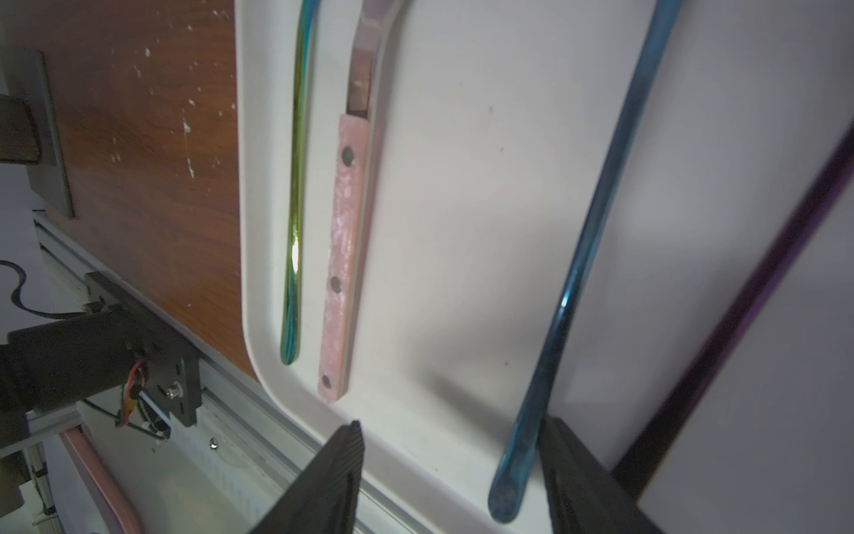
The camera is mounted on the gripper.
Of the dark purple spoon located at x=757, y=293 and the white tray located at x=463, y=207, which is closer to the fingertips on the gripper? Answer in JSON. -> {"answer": "white tray"}
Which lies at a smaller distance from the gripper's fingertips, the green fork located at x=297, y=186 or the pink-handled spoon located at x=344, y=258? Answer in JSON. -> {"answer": "pink-handled spoon"}
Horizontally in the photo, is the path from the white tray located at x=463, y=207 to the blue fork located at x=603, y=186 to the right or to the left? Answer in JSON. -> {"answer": "right"}
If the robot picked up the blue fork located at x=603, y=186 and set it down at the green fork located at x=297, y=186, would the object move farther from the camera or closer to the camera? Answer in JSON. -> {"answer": "farther"}
